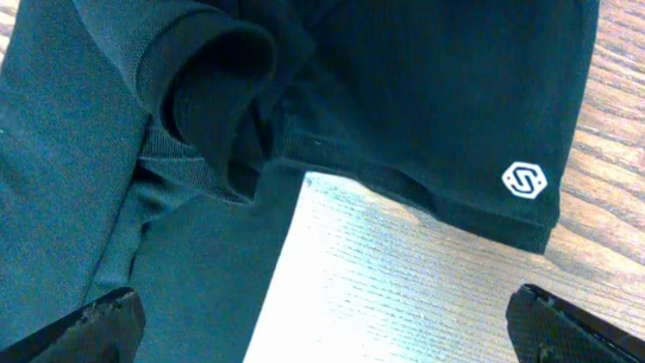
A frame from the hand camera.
Input: Please tell me the depth of the black garment at <420, 75> as seen from the camera. No need to be exact. Use a full sentence.
Output: The distance from the camera to the black garment at <420, 75> comes out to 17 cm.
Input: How far off is point <457, 326> from whoever took this picture? No need to be exact. Use a full sentence.
Output: Along the camera's viewing axis, point <457, 326> is 21 cm out.
Input: Which of point <333, 305> and point <540, 66> is the camera farther from? Use a full sentence.
Output: Of point <333, 305> and point <540, 66>, the one with the larger depth is point <333, 305>.
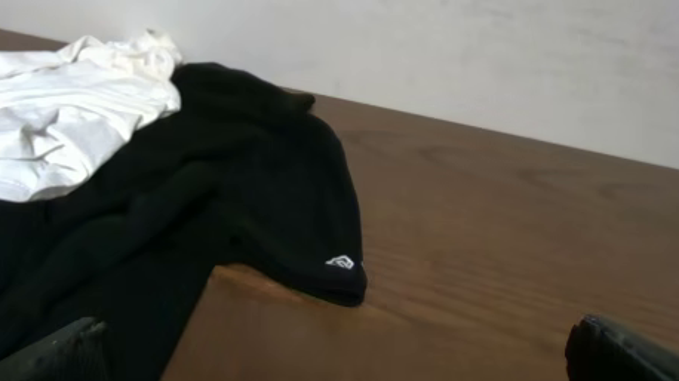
Input: Please tell me the depth of the logo at <340, 263> as seen from the camera. No need to be exact. Use a full sentence.
Output: The distance from the camera to the logo at <340, 263> comes out to 34 cm.
Input: How far off is the black garment at <236, 187> from whoever took this picture? No need to be exact. Use a full sentence.
Output: Along the camera's viewing axis, the black garment at <236, 187> is 38 cm out.
Input: Which of point <106, 36> and point <673, 212> is the camera farther from? Use a full sentence.
Output: Of point <106, 36> and point <673, 212>, the one with the larger depth is point <106, 36>.
